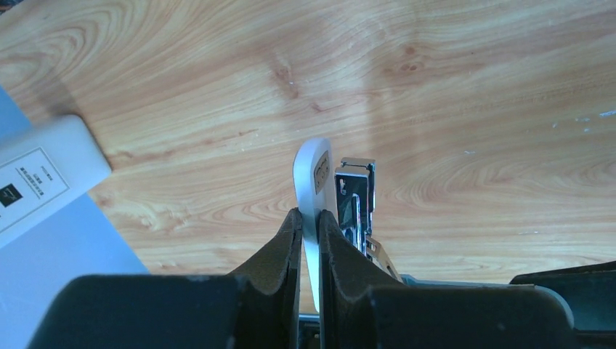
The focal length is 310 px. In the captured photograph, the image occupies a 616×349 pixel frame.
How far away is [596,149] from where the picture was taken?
20.2 centimetres

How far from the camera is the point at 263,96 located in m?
0.25

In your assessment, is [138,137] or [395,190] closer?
[395,190]

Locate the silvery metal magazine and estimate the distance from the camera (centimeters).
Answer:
(356,200), 13.2 centimeters

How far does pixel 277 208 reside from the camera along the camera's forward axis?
316mm

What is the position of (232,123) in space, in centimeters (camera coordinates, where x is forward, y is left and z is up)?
(27.5, 7.1, 4.7)

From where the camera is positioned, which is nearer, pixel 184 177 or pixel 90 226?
pixel 184 177

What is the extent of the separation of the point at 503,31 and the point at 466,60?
24 mm

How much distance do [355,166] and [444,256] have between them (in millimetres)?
200

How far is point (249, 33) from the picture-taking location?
0.23m

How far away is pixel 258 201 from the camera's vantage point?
1.042 ft

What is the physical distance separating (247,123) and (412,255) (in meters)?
0.20

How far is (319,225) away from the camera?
11.8 centimetres

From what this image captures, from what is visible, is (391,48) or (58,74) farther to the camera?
(58,74)

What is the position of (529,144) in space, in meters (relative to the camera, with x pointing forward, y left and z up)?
(0.213, -0.148, 0.023)

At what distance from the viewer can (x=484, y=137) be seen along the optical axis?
219 millimetres

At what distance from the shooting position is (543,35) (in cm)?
17.9

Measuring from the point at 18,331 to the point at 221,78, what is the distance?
402 millimetres
